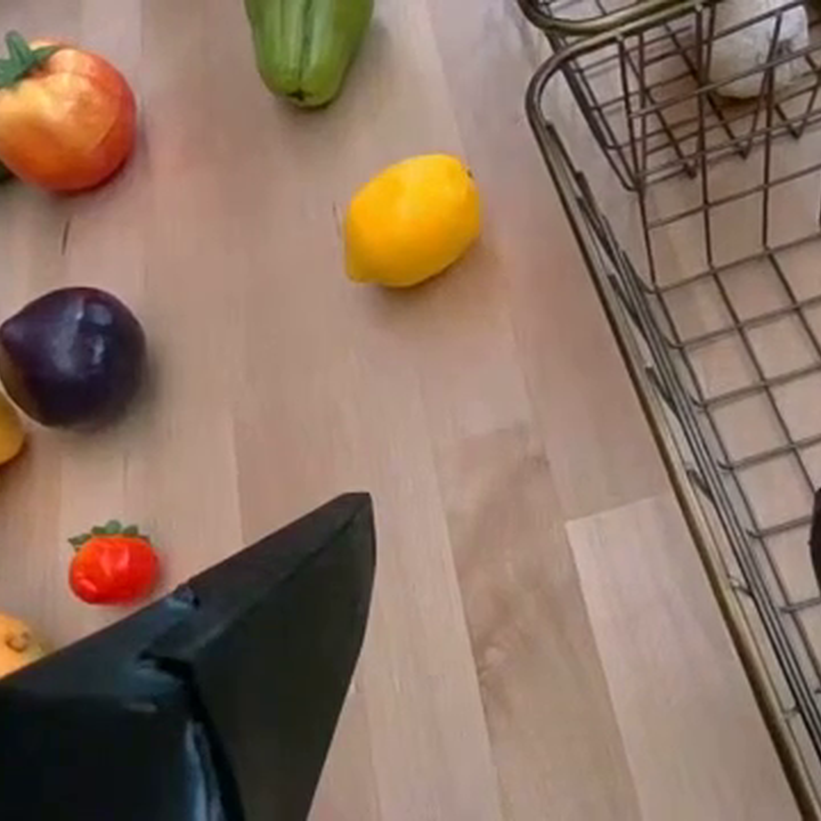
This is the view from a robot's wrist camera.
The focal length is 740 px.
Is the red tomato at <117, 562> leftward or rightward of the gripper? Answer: Left
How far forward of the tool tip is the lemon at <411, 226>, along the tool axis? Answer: 23.7 cm
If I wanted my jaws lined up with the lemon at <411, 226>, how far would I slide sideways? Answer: 5.7 cm to the left
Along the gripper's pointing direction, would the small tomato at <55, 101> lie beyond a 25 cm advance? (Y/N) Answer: Y
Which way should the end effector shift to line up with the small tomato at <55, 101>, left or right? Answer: Left
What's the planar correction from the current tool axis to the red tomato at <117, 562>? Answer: 17.9 cm to the left, then 11.3 cm down
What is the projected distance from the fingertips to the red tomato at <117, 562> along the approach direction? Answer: 17.2 cm
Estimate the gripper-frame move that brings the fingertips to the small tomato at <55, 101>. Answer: 25.9 cm to the left, then 7.3 cm up, then 33.2 cm forward
